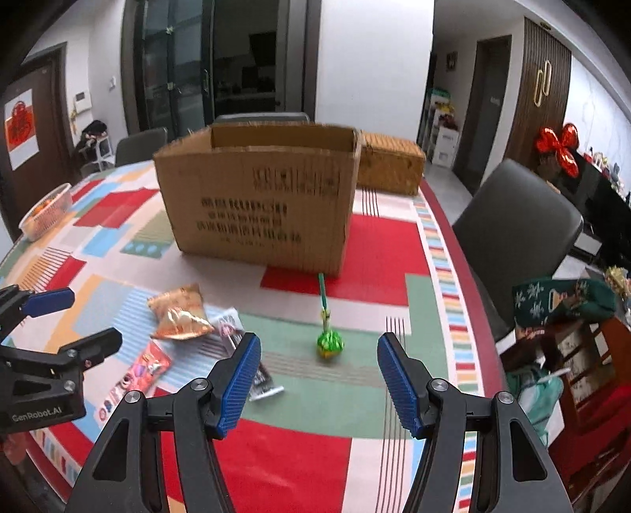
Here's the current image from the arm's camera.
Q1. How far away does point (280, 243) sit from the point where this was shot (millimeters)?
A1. 269 millimeters

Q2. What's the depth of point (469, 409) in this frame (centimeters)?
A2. 6.4 centimeters

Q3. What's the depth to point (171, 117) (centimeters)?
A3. 131.6 centimeters

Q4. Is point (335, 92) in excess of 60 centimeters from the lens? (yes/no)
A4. Yes

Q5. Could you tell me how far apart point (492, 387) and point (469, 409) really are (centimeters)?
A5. 19.6 centimeters

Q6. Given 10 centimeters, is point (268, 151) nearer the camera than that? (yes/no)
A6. No

